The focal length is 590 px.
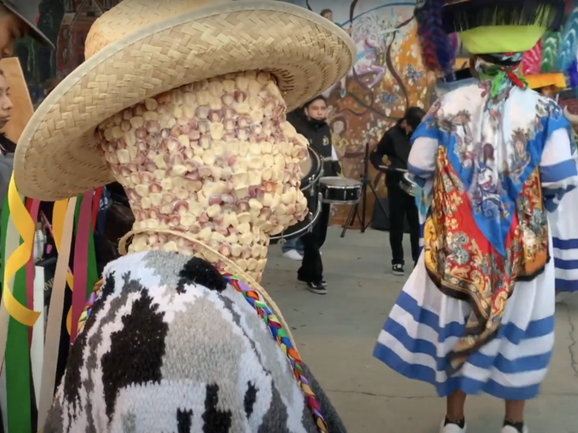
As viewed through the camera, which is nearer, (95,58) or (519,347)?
(95,58)

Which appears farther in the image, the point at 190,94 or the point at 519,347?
the point at 519,347

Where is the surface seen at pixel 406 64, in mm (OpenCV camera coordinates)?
(1561, -2016, 7795)

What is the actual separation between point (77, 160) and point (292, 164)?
1.38 ft

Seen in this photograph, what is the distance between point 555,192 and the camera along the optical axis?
250 centimetres

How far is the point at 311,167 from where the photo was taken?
14.6ft

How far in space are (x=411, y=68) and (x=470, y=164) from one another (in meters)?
5.62

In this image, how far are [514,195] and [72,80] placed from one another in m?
2.03

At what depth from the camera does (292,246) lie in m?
6.54

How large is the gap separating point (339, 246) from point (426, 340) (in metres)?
4.37

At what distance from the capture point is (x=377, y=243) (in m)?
7.12

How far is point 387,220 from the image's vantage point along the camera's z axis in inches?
304

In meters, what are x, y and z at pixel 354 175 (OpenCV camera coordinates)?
(0.90, -0.57, 8.03)

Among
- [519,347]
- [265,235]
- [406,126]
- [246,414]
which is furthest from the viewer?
[406,126]

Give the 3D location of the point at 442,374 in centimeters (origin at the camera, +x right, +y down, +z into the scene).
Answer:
(67, 70, 258)

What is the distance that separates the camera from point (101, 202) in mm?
2511

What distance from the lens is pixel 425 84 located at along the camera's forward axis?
7746 millimetres

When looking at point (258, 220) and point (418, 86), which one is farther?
point (418, 86)

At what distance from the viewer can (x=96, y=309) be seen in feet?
3.06

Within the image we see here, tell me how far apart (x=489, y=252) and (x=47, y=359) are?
5.85ft

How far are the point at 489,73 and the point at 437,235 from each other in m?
0.75

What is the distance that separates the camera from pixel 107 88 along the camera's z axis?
872 millimetres

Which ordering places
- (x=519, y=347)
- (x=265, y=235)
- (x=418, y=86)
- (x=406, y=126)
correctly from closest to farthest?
(x=265, y=235)
(x=519, y=347)
(x=406, y=126)
(x=418, y=86)
